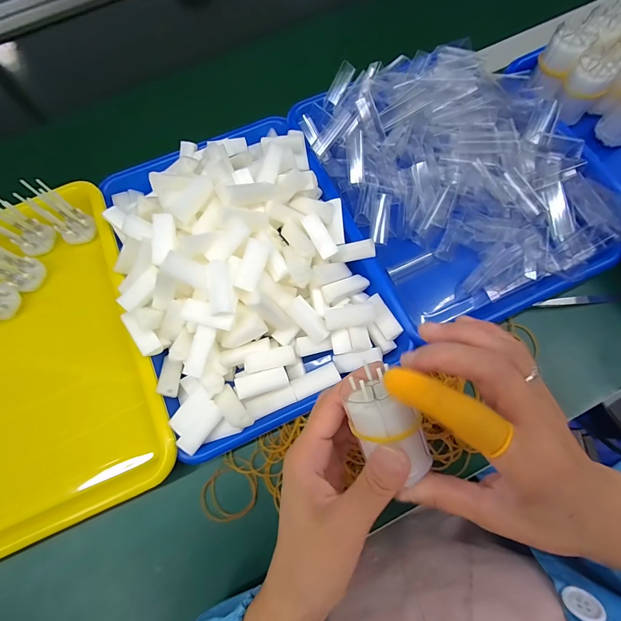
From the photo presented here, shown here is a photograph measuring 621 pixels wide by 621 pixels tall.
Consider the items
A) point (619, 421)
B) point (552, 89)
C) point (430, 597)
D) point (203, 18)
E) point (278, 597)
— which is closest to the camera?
point (278, 597)

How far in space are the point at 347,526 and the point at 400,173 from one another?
13.46 inches

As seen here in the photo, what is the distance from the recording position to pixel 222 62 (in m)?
1.647

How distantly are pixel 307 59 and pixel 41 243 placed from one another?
1785 millimetres

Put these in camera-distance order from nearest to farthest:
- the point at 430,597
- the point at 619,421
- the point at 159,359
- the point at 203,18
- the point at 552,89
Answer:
1. the point at 430,597
2. the point at 159,359
3. the point at 552,89
4. the point at 619,421
5. the point at 203,18

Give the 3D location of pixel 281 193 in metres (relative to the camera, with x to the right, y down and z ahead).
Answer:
(-0.029, -0.117, 0.327)

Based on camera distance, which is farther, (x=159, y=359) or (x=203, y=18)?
(x=203, y=18)

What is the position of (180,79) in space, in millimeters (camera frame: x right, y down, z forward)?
(-660, -1171, 1655)

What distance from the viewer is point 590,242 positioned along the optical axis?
0.349 m

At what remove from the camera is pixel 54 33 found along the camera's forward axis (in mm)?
1404

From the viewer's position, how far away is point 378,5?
4.691ft

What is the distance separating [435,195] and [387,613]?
0.368 metres

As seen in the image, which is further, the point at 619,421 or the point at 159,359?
the point at 619,421

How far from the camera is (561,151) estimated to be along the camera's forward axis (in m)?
0.335

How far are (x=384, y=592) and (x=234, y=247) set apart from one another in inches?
11.62

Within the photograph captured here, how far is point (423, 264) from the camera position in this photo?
0.362 metres

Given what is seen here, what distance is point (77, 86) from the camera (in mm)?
1497

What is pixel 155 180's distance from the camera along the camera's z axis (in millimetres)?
297

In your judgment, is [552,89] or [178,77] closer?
[552,89]

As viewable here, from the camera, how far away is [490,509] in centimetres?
18.0

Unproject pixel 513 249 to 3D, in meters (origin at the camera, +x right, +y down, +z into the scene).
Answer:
(0.211, -0.064, 0.340)

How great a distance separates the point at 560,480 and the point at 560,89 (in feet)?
1.337

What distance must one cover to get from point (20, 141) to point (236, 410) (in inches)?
75.92
